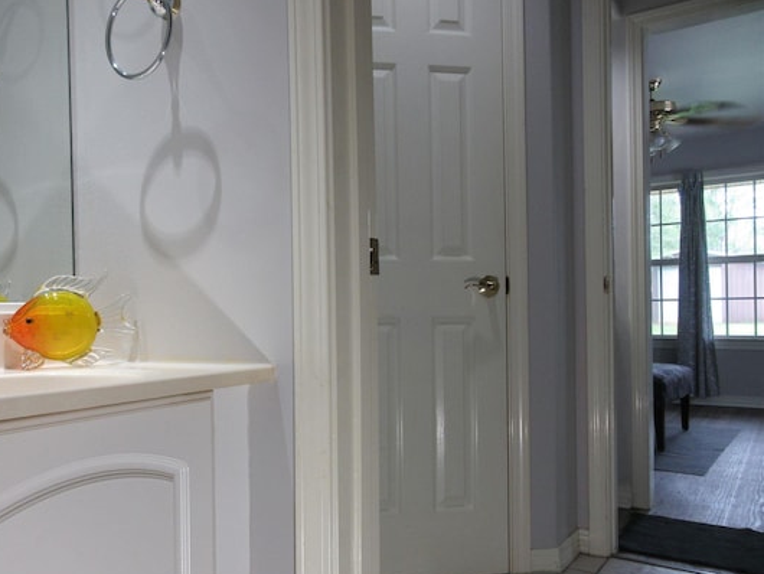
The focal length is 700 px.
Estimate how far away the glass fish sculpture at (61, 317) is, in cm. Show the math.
Edges: (2, 327), (136, 327)
Physical span ≈ 23.3 cm
Apparent span = 136 - 2 = 134 px
Depth = focal length * physical span / apparent span = 700 * 23.3 / 134 = 121.7 cm
